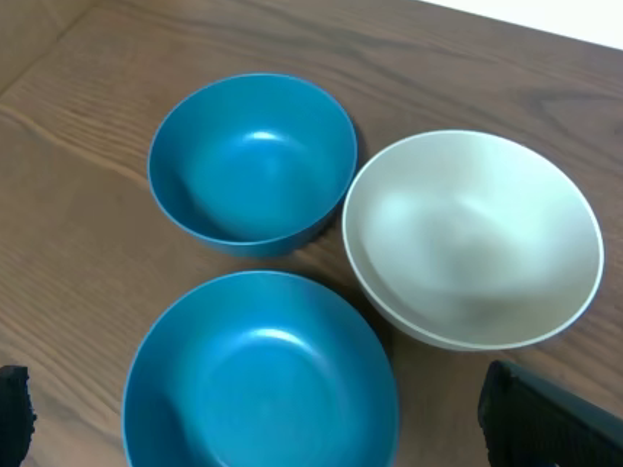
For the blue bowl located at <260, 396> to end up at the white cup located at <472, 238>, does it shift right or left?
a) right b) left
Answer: a
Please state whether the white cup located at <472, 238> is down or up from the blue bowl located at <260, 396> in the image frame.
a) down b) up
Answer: b
